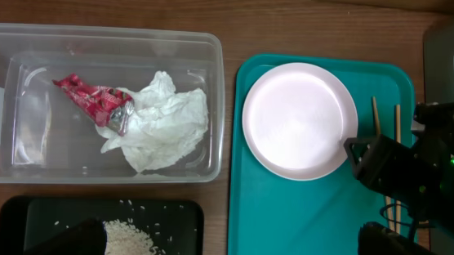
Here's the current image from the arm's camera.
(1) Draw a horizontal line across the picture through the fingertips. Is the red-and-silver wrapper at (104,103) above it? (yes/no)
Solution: Yes
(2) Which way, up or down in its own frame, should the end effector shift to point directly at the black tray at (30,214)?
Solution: Down
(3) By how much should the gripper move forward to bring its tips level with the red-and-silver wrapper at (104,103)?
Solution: 10.6 inches
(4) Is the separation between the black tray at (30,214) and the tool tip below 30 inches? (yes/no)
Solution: Yes
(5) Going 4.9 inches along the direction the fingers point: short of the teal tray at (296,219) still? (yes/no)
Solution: Yes
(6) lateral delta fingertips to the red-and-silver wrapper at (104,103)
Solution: Left by 6.9 inches
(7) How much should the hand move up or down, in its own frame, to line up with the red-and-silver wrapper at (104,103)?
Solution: Down by 1.7 inches
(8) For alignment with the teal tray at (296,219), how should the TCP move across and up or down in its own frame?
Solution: Right by 3.9 inches; down by 9.0 inches
